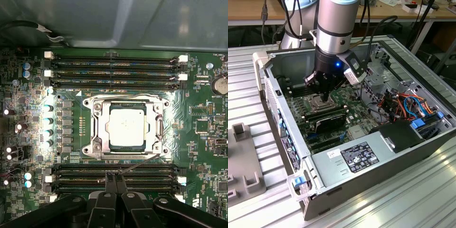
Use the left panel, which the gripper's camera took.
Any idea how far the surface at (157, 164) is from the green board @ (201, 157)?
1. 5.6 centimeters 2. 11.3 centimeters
1
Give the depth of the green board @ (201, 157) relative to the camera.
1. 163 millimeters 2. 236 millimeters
2
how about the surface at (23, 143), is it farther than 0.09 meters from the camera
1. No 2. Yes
2
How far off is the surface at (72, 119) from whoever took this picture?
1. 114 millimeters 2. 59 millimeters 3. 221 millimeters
3
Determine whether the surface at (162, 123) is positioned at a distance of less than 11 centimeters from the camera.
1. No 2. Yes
1
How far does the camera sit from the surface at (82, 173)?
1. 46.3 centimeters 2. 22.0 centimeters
2
